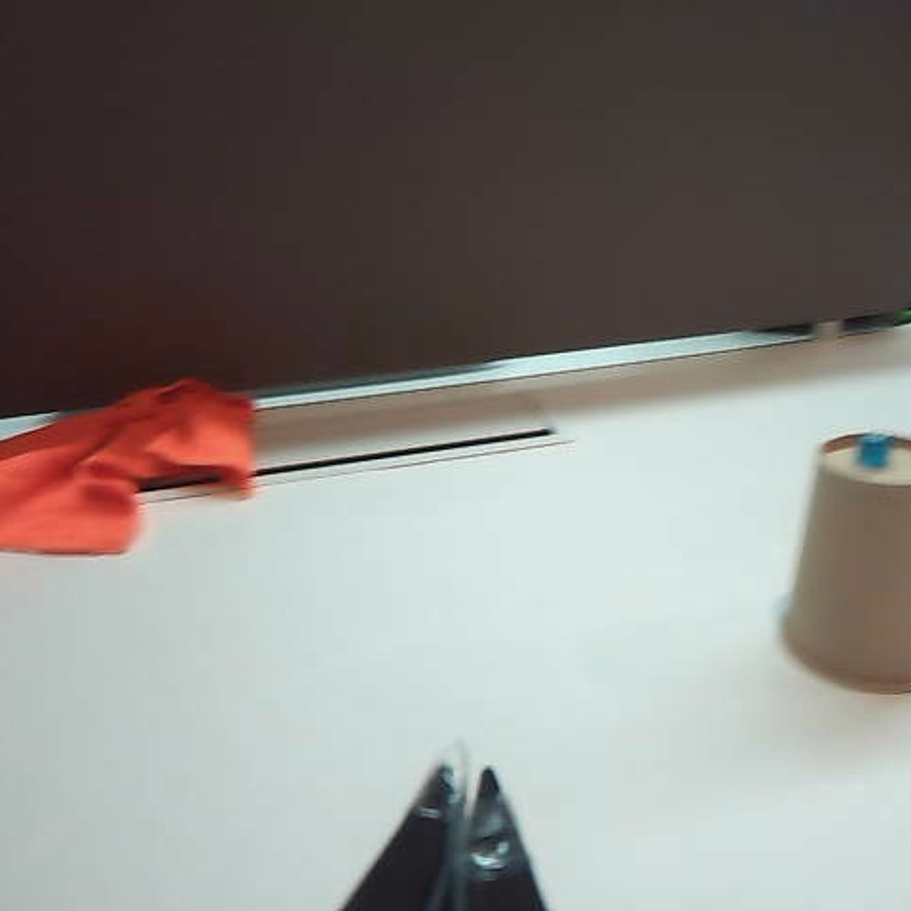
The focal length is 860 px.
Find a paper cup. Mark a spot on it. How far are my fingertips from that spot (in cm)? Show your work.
Where the fingertips would meet: pixel (461, 803), depth ~ 9.5 cm
Paper cup: pixel (870, 562), depth ~ 34.8 cm
Forward = object depth - fingertip depth = 34.8 - 9.5 = 25.3 cm
Right of the fingertips ~ 14.0 cm
Down from the fingertips ~ 0.4 cm
Total distance = sqrt(forward**2 + right**2 + down**2) = sqrt(25.3**2 + 14.0**2 + 0.4**2) = 28.9 cm
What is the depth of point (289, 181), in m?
0.62
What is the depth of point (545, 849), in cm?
29.6
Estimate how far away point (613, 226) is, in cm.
70.2
